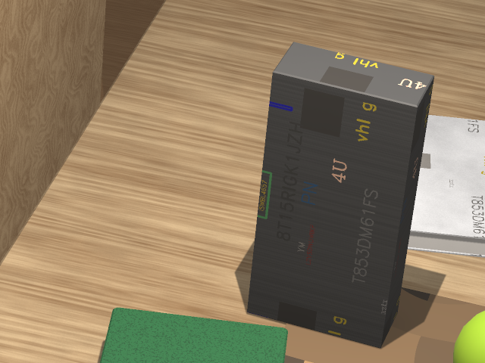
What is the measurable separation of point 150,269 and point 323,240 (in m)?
0.133

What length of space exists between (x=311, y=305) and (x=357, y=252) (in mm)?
52

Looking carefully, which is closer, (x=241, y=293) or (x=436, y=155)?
(x=241, y=293)

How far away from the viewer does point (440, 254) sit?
1.365 m

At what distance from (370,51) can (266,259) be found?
360 millimetres

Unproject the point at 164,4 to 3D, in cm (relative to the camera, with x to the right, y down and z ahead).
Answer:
(-6.1, -13.7, 161.9)

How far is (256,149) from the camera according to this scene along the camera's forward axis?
1454mm

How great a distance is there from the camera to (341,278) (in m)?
1.255

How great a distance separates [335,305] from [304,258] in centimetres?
3.6

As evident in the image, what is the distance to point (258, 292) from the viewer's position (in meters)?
1.281

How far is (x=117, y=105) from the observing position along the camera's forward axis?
58.54 inches

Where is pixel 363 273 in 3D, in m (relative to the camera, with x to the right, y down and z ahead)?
(0.072, 0.055, 1.248)

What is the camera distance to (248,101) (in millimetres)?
1507

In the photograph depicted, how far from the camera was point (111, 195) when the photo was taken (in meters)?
1.390

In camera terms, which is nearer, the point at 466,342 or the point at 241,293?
the point at 466,342

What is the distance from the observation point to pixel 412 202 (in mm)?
1250
